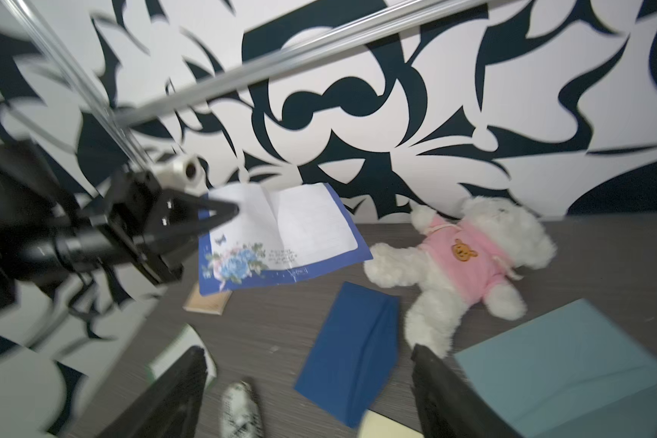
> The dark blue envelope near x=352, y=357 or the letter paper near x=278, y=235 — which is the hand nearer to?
The letter paper
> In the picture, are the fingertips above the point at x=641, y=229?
No
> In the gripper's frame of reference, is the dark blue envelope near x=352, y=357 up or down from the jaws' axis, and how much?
Down by 32.9 cm
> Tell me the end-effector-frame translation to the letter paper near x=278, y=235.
Left by 3.9 cm, down by 5.3 cm and forward by 16.8 cm
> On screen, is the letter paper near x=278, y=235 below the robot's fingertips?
No
